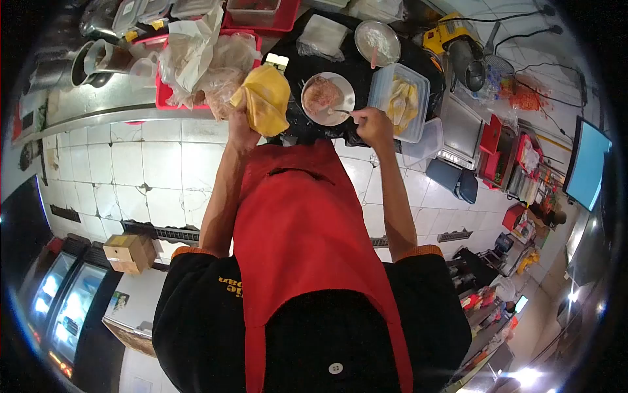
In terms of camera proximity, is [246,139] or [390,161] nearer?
[246,139]

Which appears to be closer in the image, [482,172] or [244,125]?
[244,125]

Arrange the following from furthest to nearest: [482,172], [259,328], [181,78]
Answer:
[482,172], [181,78], [259,328]

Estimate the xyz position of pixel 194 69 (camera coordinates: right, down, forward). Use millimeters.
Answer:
(-275, -306, 351)

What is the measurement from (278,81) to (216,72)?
0.545 ft

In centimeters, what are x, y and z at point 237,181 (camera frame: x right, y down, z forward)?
(-15.5, -3.4, 41.2)

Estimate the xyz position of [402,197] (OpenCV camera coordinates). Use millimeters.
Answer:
(217, -1, 438)

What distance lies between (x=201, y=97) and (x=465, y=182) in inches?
78.38

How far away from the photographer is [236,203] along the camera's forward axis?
419mm

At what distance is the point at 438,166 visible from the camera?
193.3cm

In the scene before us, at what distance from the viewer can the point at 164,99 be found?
1.371ft

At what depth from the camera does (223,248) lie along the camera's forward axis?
1.338 ft

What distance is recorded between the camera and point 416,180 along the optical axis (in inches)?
76.79

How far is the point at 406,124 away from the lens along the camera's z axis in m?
0.581

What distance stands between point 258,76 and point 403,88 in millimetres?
432

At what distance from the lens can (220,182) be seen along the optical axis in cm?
39.4

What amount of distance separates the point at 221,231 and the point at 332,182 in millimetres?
276

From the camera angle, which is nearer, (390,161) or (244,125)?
(244,125)

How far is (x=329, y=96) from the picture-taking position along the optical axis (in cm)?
57.0

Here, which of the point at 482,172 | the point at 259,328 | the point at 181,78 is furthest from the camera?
the point at 482,172

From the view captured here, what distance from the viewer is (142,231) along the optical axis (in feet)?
4.639

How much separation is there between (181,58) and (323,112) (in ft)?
1.565

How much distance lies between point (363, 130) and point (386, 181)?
131 mm
